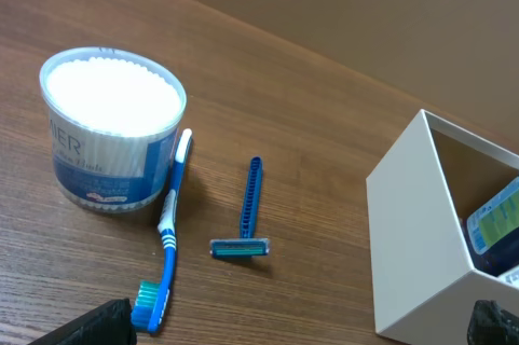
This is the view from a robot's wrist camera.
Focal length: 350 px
- What's the distance from the claw tips to the blue toothbrush @ column 154, row 291? No need to be exact. Say it as you would aloud.
- sixteen centimetres
- Is the robot's tool lined up with the container @ column 111, row 165, allowing 4.9 centimetres of error?
- no
- Is the blue razor @ column 245, row 247 positioned to the left or right of the gripper in this frame?
- left
- How far ahead of the fingertips is the container @ column 111, row 165, measured along the gripper's pointing direction? No need to be exact. Say it as you would aloud.
- thirteen centimetres
- Forward distance along the tool axis, fingertips to the blue razor @ column 245, row 247? No need to be exact. Say it as you would aloud.
- fourteen centimetres
